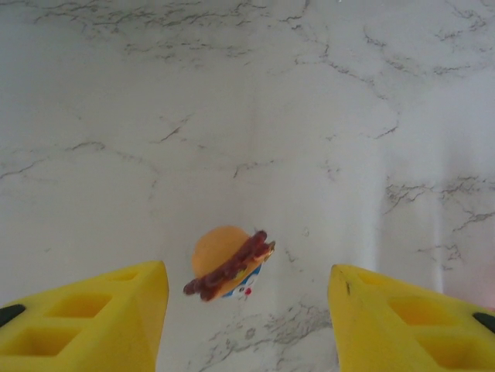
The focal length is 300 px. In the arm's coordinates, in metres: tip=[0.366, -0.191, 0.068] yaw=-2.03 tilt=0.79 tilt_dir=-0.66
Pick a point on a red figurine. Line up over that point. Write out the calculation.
Red figurine: pixel (228, 264)
Spot straight below the gripper: (243, 277)
Gap right in the image ≈ -0.005 m
Gap up in the image ≈ 0.004 m
Image right, in the arm's axes = (cos(yaw), sin(yaw)) = (cos(-2.03), sin(-2.03)) = (-0.443, -0.896)
Image up, in the arm's axes = (-sin(yaw), cos(yaw)) = (0.896, -0.443)
Move = gap right * image right + gap up * image up = -0.005 * (-0.443, -0.896) + 0.004 * (0.896, -0.443) = (0.006, 0.003) m
Goal = tip + move = (0.366, -0.191) + (0.006, 0.003) = (0.372, -0.188) m
Distance to move = sqrt(0.006^2 + 0.003^2) = 0.007 m
Already lined up (within 0.02 m)? 0.007 < 0.02, so yes
